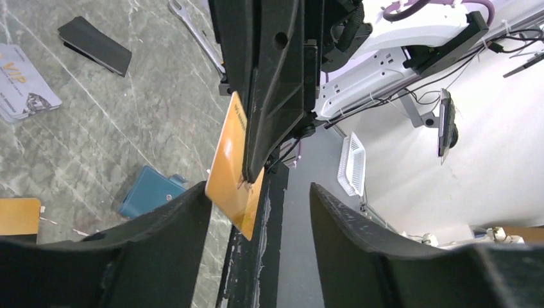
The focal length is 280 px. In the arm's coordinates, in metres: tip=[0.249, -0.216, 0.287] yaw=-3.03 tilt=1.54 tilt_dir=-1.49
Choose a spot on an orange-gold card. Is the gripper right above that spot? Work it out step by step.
Orange-gold card: pixel (231, 192)
Where the gripper would land: (247, 194)
Gap right in the picture: about -0.017 m
Gap up in the picture: about -0.009 m
Picture right, in the arm's axes = (cos(yaw), sin(yaw)) = (cos(-3.03), sin(-3.03)) = (-0.994, -0.111)
Picture up, in the arm's axes = (-sin(yaw), cos(yaw)) = (0.111, -0.994)
Move = gap right * picture right + gap up * picture up = -0.017 * (-0.994, -0.111) + (-0.009) * (0.111, -0.994) = (0.016, 0.011) m
Goal = tip + move = (0.249, -0.216) + (0.016, 0.011) = (0.265, -0.205) m
Length of the move = sqrt(0.016^2 + 0.011^2) = 0.019 m
Lined up (within 0.02 m)? 0.019 < 0.02, so yes
